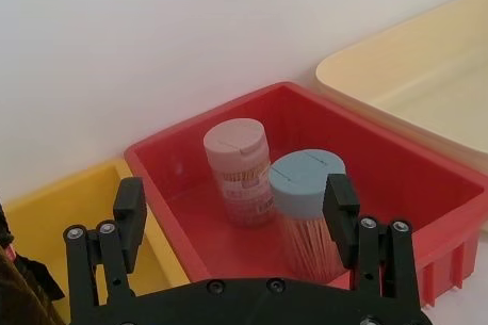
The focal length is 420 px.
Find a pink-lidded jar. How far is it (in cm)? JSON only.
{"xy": [237, 146], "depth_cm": 34.2}
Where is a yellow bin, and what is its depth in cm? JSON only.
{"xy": [80, 199], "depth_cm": 39.2}
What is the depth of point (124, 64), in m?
0.37
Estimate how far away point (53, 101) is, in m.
0.36
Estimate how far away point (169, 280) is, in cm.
25.0
